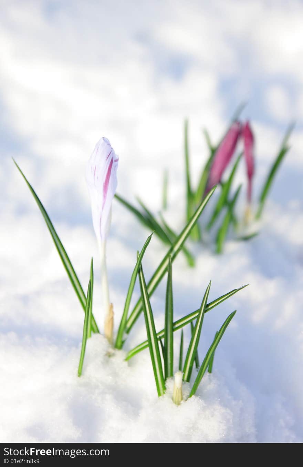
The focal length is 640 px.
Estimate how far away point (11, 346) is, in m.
0.34
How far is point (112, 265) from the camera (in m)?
0.42
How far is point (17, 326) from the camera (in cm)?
35.5
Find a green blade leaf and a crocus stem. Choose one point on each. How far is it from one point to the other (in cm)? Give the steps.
Green blade leaf: pixel (60, 251), depth ≈ 32.6 cm
Crocus stem: pixel (105, 294), depth ≈ 32.4 cm
Offset across the image ≈ 3.2 cm
Depth offset = 32.6 − 32.4 = 0.2 cm
Straight-line distance = √(offset across the image² + depth offset²) = √(3.2² + 0.2²) = 3.2 cm
